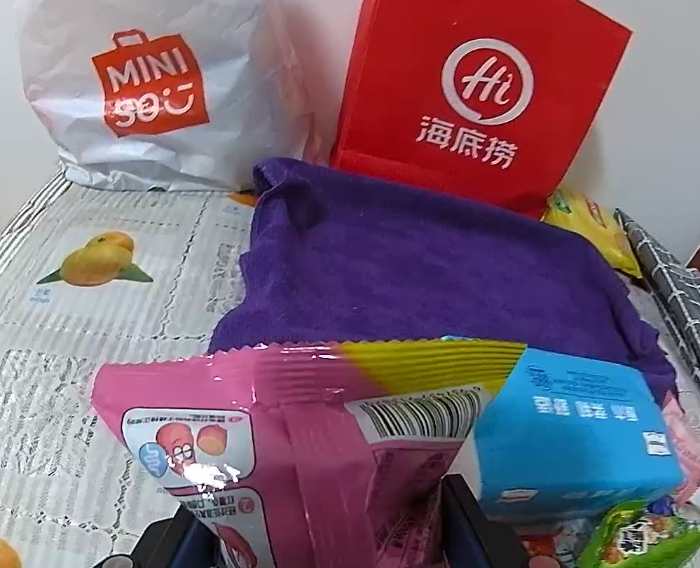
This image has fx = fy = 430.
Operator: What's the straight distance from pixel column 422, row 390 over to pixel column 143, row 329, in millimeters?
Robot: 201
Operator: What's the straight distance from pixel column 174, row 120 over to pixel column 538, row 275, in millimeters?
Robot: 352
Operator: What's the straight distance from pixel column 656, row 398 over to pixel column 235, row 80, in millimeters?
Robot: 415
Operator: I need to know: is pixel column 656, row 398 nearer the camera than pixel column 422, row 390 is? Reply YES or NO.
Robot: NO
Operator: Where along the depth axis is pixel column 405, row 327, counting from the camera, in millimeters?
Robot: 285
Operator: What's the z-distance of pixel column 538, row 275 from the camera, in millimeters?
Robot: 391
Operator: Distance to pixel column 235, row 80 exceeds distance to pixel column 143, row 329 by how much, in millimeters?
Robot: 62
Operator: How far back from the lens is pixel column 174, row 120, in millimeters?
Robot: 314
